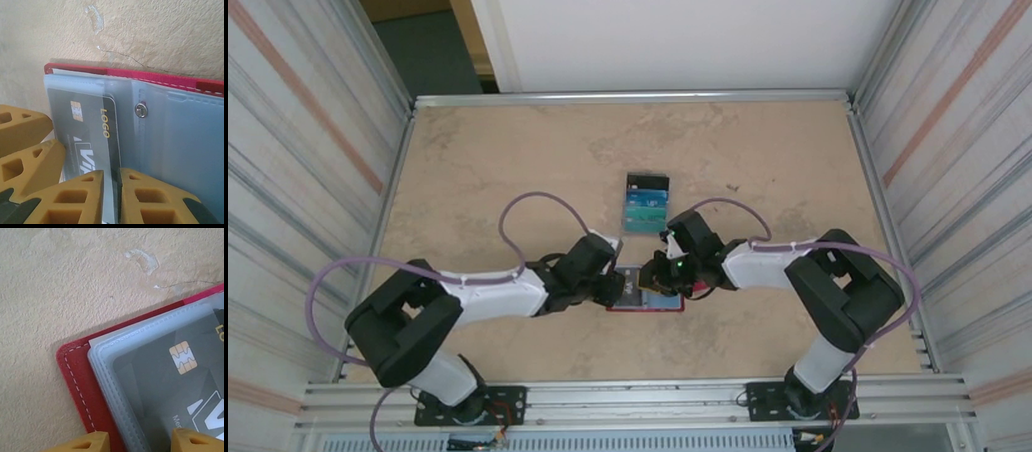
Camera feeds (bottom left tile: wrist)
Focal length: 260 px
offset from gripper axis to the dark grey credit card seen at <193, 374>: Right 0.021 meters; up 0.017 meters.
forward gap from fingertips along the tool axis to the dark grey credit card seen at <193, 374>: 0.017 meters.
